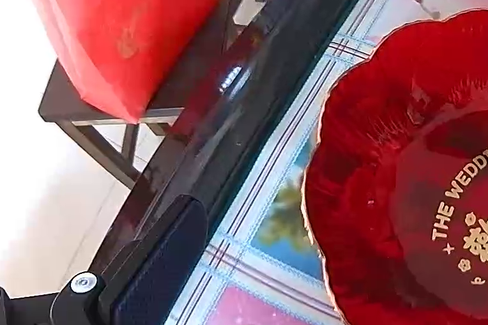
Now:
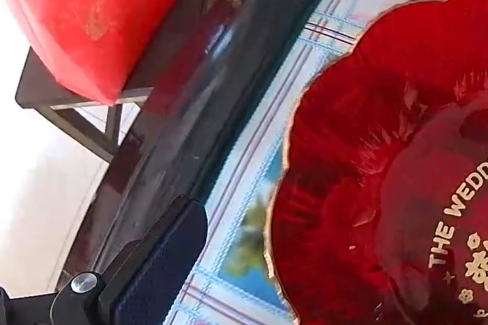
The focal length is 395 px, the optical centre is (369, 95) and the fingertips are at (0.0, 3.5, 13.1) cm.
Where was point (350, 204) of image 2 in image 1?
[367, 186]
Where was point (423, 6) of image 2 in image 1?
[428, 25]
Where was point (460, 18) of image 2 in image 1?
[458, 35]
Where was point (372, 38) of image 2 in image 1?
[387, 50]
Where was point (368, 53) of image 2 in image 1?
[383, 61]
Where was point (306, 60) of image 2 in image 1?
[331, 72]
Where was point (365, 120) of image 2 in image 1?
[380, 118]
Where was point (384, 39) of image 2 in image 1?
[396, 51]
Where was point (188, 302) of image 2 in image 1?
[222, 268]
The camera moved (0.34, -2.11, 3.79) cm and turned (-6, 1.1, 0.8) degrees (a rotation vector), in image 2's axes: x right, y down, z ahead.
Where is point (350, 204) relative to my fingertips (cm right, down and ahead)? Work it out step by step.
In image 1: (367, 186)
Lens distortion: small
Corrected for the turn = (367, 186) rotated by (6, -1.1, -0.8) degrees = (360, 143)
Parallax in y = 143 - 204 = -61 px
Pixels from centre = 143 - 95 = 48 px
Depth = (focal length · move down - pixels from centre · move ahead) / parallax = (395 · (-2.11) - 48 · 3.79) / (-61) = (-833.45 - 181.92) / (-61) = -1015.37 / (-61) = 16.6 cm
Right of the camera = (x - centre x) · depth / focal length = (350 - 369) · 16.6 / 395 = -0.8 cm
Down from the camera = (y - centre y) · depth / focal length = (204 - 95) · 16.6 / 395 = 4.6 cm
From the fingertips = (right, down, depth) - fingertips = (-0.8, 4.6, 16.6) - (0.0, 3.5, 13.1) = (-0.8, 1.1, 3.5) cm
Between the fingers? no
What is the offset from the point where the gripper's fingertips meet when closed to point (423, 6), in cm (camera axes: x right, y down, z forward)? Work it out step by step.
In image 1: (428, 25)
Lens distortion: small
Corrected for the turn = (428, 25) rotated by (6, -1.1, -0.8) degrees = (420, -19)
Parallax in y = -19 - 6 = -25 px
Pixels from centre = -19 - 95 = -114 px
Depth = (focal length · move down - pixels from centre · move ahead) / parallax = (395 · (-2.11) - (-114) · 3.79) / (-25) = (-833.45 - (-432.06)) / (-25) = -401.39 / (-25) = 16.1 cm
Right of the camera = (x - centre x) · depth / focal length = (423 - 369) · 16.1 / 395 = 2.2 cm
Down from the camera = (y - centre y) · depth / focal length = (6 - 95) · 16.1 / 395 = -3.6 cm
From the fingertips = (right, down, depth) - fingertips = (2.2, -3.6, 16.1) - (0.0, 3.5, 13.1) = (2.2, -7.1, 3.0) cm
Between the fingers? no
